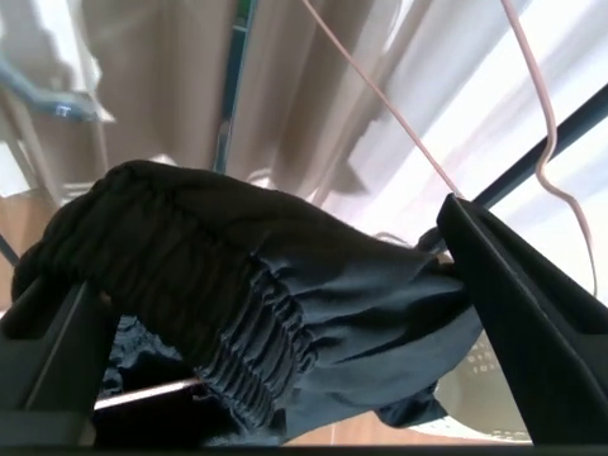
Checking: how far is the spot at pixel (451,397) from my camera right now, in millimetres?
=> That's 1272 millimetres.
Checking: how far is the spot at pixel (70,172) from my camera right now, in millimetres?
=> That's 1054 millimetres.
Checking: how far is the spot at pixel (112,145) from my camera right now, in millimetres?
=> That's 869 millimetres.
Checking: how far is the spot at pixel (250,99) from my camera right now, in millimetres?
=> That's 688 millimetres.
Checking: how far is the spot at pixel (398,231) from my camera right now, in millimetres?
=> That's 1099 millimetres.
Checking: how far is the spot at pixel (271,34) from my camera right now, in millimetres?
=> That's 607 millimetres.
